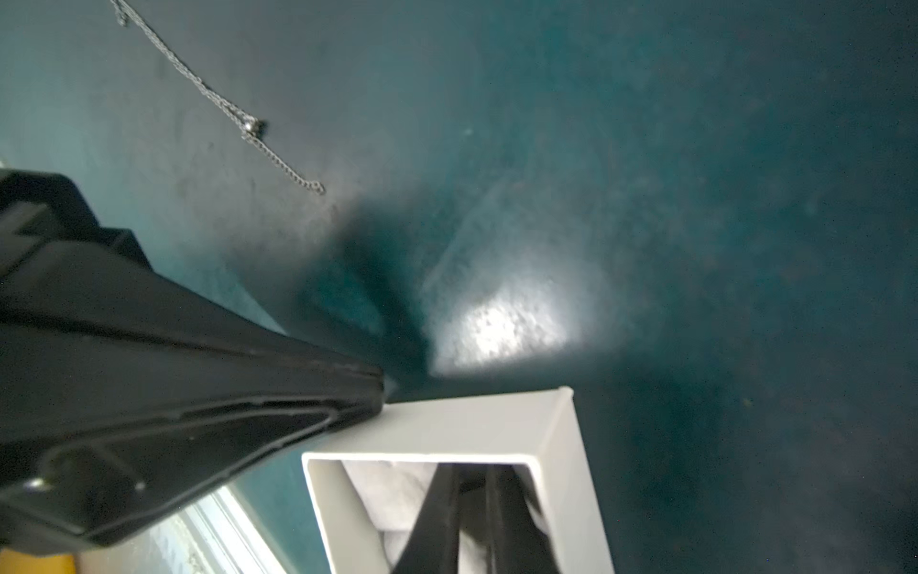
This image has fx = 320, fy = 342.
- distance from fingertips to the white box seen at x=521, y=427: 1.2 inches.
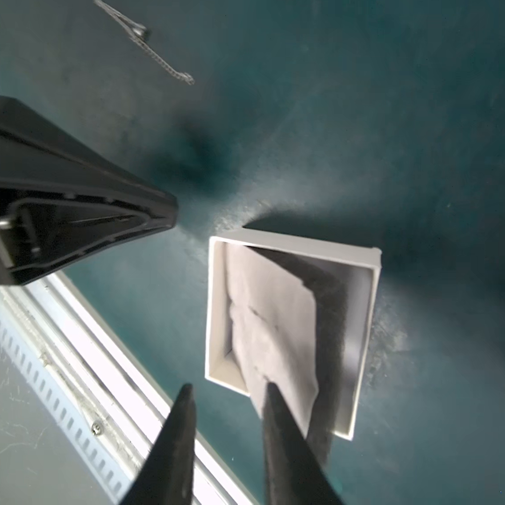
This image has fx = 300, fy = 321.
- distance from fingertips to the white box seen at x=224, y=357: 2.8 inches.
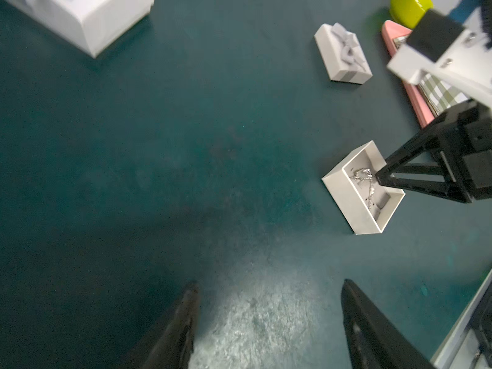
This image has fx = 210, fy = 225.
- distance from fingertips to the small box seen at x=349, y=192: 5.9 inches.
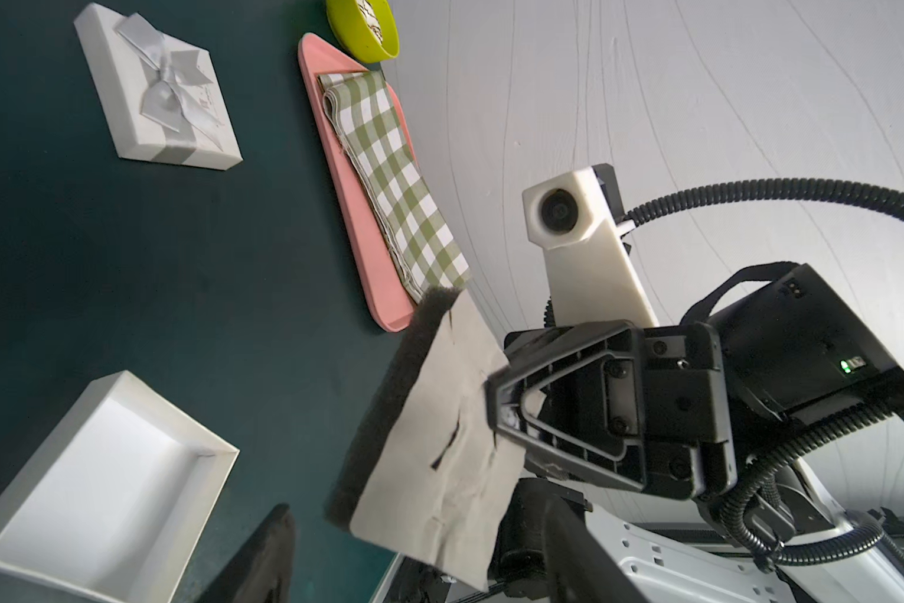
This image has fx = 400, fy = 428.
- distance from fingertips to the pink tray seen at x=390, y=302: 14.0 inches.
